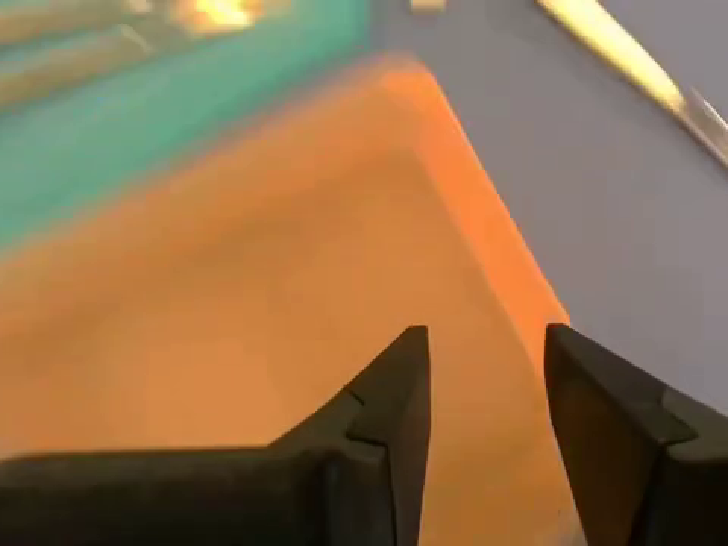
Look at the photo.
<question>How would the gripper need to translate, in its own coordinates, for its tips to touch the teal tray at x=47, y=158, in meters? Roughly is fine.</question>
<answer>Left 0.20 meters, up 0.02 meters, forward 0.15 meters</answer>
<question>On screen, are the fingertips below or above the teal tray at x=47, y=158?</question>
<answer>Below</answer>
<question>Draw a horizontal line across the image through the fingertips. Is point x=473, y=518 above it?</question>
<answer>No</answer>
